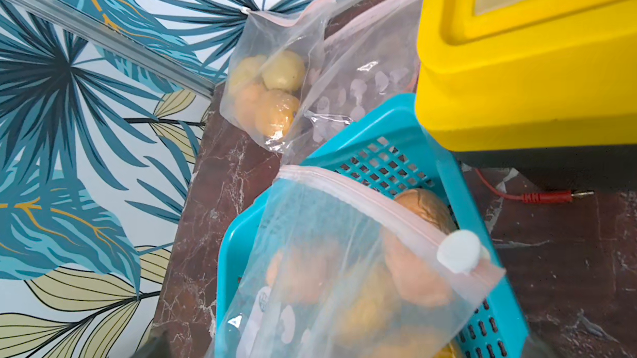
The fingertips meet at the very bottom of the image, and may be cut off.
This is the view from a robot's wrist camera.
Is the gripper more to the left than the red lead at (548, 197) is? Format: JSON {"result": true}
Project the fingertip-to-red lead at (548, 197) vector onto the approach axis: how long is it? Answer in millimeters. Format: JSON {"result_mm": 161}
